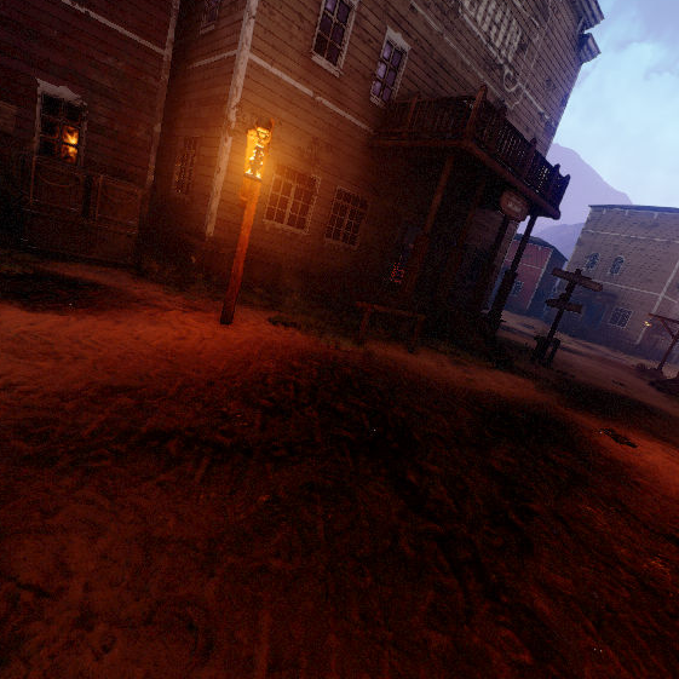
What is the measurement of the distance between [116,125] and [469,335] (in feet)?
34.8

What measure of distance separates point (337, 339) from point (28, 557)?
6.13m

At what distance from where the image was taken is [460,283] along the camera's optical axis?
16582mm

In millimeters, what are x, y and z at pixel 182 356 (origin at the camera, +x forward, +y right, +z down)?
(5002, -2034, 227)

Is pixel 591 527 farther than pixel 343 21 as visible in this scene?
No

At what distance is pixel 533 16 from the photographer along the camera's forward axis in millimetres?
13414

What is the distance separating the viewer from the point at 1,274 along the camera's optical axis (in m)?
6.05

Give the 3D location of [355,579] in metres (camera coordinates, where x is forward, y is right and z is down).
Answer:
(2.37, 0.10, 1.50)

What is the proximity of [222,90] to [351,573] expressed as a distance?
9.85m

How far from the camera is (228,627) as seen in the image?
6.17ft

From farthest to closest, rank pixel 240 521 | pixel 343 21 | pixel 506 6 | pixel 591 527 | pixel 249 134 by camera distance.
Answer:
pixel 343 21 → pixel 506 6 → pixel 249 134 → pixel 591 527 → pixel 240 521

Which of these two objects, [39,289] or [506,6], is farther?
[506,6]

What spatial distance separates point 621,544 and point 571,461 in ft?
5.88

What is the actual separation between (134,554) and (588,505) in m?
4.51

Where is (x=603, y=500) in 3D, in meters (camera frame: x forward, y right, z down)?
(4.48, 3.09, 1.89)

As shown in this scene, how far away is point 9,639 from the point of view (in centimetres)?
159

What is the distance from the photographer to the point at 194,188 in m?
9.68

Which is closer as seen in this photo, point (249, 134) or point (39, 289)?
point (249, 134)

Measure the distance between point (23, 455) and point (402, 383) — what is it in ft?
16.9

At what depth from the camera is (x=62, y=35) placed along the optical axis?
8.54 m

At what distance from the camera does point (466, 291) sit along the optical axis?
673 inches

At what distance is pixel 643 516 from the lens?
4374 millimetres

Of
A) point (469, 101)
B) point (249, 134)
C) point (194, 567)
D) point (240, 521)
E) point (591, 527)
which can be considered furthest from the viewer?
point (469, 101)
